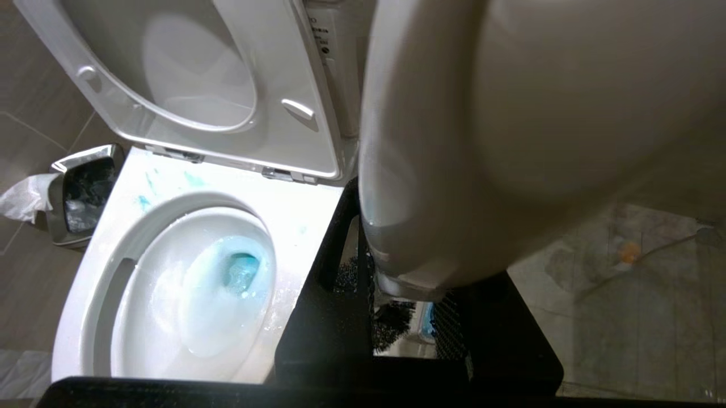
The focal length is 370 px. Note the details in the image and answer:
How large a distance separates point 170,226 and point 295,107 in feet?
1.275

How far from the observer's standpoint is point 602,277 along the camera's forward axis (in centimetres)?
94.0

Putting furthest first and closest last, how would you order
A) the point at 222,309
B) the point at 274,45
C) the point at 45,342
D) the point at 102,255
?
the point at 45,342
the point at 222,309
the point at 102,255
the point at 274,45

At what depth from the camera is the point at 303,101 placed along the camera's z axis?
0.438m

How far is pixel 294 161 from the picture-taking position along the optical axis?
0.559m

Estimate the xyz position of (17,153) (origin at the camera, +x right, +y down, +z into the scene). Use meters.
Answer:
(-0.729, -0.104, 0.758)

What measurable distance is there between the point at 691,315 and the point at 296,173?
1.023 m

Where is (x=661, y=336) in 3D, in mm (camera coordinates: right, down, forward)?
(722, 324, 876)

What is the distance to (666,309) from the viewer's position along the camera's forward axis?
0.901 metres

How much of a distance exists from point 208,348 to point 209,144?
0.379 metres

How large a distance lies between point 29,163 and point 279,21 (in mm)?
780

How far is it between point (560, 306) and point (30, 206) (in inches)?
48.93

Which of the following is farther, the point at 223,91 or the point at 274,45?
the point at 223,91

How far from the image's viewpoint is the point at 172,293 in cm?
69.6

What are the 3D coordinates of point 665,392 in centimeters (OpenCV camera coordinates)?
(69.3, 43.6, 82.8)

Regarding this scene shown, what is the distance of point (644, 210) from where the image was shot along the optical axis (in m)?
1.012

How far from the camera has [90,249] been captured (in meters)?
0.597

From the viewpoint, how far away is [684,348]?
2.833ft

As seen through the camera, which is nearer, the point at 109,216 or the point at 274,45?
the point at 274,45

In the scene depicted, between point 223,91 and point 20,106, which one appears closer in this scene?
point 223,91

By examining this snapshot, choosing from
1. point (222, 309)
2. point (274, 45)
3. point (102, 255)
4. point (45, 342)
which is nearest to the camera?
point (274, 45)

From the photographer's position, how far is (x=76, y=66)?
490 mm

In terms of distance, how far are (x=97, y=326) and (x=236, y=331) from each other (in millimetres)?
220
